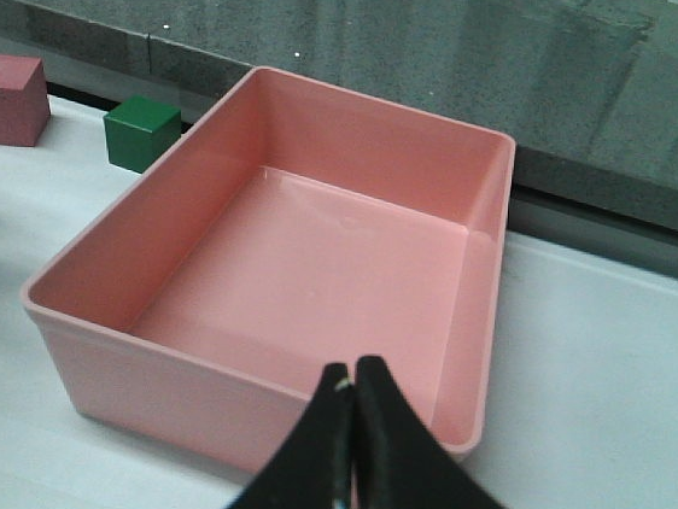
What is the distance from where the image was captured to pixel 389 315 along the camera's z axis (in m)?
0.47

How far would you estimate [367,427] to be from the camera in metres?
0.09

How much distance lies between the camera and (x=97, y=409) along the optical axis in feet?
1.17

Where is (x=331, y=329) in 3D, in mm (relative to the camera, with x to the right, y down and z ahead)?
(-6, 56, 445)

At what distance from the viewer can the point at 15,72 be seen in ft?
1.75

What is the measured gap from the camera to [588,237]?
56.4cm

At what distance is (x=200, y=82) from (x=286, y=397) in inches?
14.89

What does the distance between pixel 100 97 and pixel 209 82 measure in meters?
0.13

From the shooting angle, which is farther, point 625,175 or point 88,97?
point 88,97

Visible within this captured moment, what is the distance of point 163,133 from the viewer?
538 millimetres

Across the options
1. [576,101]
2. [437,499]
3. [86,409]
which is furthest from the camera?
[576,101]

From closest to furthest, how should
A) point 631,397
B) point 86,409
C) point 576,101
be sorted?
point 86,409
point 631,397
point 576,101

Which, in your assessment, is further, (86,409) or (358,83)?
(358,83)

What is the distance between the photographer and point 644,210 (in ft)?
1.71

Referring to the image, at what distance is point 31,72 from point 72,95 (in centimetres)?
8.3

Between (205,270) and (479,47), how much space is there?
16.60 inches

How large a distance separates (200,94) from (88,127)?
0.12 m

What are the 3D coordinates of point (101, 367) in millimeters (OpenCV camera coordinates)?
(-125, 59, 319)

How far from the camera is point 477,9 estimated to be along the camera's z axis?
776 millimetres

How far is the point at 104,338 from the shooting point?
0.974ft

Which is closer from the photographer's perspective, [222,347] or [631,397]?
[222,347]

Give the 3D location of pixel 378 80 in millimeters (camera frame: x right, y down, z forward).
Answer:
(38, -167, 568)

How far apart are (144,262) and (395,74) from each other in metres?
0.32
